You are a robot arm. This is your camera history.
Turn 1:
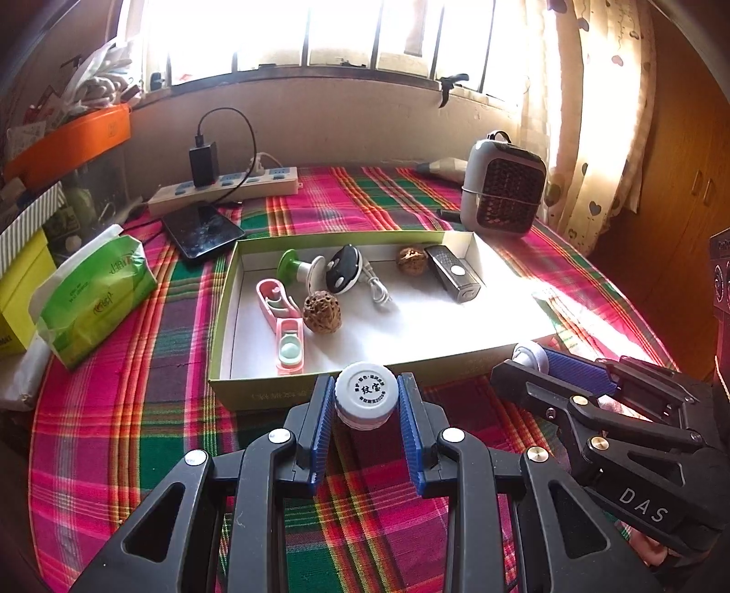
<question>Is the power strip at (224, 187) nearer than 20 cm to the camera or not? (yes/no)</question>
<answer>No</answer>
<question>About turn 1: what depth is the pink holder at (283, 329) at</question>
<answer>19 cm</answer>
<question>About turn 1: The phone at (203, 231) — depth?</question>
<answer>29 cm</answer>
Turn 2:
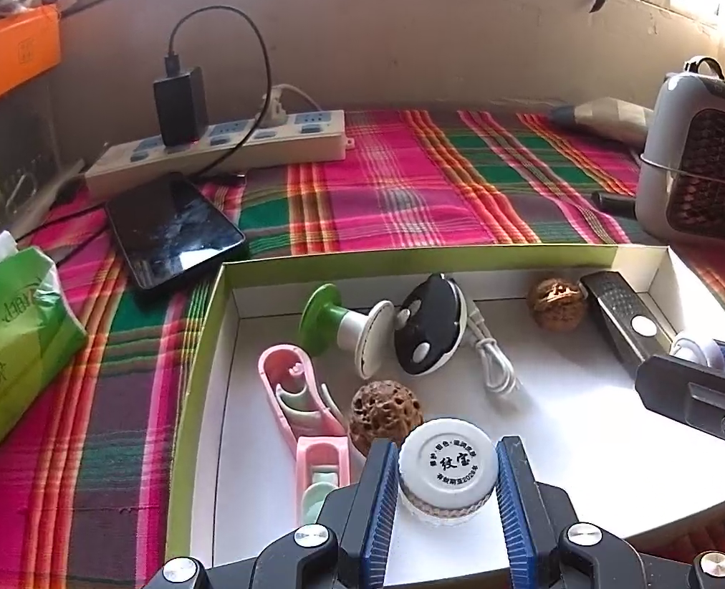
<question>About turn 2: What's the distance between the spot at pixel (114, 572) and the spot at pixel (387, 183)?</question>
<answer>31 cm</answer>
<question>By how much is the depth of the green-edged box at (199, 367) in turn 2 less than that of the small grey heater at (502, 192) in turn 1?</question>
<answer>15 cm</answer>
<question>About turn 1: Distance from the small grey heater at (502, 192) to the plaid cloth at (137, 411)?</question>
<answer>44 cm</answer>
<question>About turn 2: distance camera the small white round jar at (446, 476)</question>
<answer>10 cm</answer>
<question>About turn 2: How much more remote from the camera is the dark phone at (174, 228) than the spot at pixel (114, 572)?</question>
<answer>16 cm</answer>
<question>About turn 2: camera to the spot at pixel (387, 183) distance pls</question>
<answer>34 cm</answer>
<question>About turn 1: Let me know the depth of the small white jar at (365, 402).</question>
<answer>11 cm</answer>
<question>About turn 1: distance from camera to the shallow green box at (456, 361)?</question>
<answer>16 cm</answer>
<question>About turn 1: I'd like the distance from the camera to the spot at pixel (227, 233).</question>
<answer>29 cm</answer>
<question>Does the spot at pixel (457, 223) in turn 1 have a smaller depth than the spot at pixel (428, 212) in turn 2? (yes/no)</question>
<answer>No</answer>
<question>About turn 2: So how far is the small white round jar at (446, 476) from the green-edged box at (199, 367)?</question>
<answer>10 cm</answer>
